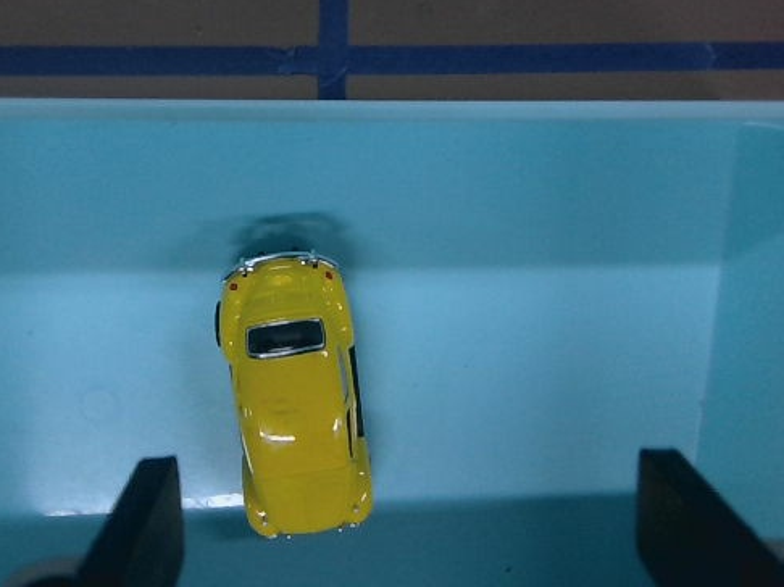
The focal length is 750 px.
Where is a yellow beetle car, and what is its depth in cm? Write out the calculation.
Pixel: (283, 312)
Edge pixels: (274, 253), (309, 530)
Size in the image = √((309 − 274)² + (530 − 253)²) = 279 px
True size ≈ 9.4 cm
Depth = focal length × true size ÷ size in the image = 750 × 9.4 ÷ 279 = 25.3 cm
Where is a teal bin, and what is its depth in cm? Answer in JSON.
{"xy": [588, 284], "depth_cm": 27.7}
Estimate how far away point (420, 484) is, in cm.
29.0
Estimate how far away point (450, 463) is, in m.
0.289
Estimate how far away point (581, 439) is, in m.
0.290
